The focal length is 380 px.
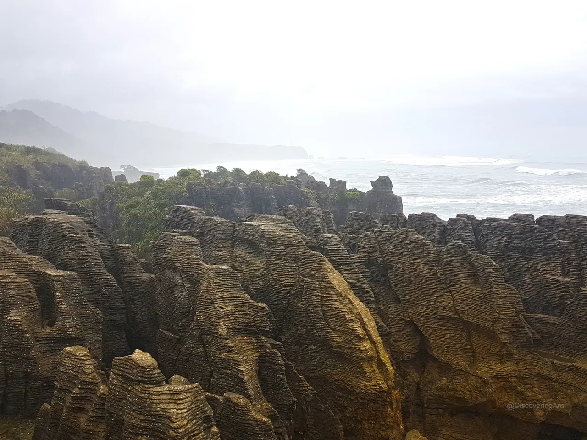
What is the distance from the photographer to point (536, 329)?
12312 mm

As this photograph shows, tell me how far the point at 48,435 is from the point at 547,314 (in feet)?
48.1

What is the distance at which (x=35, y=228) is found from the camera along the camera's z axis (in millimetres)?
13266

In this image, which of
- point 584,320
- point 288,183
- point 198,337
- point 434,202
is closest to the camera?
point 198,337

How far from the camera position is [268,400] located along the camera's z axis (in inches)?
379

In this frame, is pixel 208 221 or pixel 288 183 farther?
pixel 288 183

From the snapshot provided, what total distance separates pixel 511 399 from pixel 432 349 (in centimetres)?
255

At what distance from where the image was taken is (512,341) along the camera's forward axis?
38.6 ft

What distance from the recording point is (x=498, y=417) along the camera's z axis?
39.8 feet

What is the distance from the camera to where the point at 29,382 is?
31.6 ft

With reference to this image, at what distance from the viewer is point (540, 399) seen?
37.3ft

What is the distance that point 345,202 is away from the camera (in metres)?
34.9

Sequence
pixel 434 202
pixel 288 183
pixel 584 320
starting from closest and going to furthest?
pixel 584 320 < pixel 288 183 < pixel 434 202

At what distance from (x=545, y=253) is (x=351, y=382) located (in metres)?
8.81

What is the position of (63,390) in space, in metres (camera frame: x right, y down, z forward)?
(-4.81, 3.55, 7.96)

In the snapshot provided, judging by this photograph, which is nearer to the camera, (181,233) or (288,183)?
(181,233)

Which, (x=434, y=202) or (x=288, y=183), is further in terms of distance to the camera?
(x=434, y=202)

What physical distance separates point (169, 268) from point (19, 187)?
3115cm

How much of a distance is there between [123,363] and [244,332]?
3.33m

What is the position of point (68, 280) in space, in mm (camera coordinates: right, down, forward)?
(-6178, 1656, 10484)

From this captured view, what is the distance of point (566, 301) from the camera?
12250 mm

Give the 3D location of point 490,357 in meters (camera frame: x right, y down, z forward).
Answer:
(6.16, 4.31, 11.95)

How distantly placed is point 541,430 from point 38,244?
1736cm
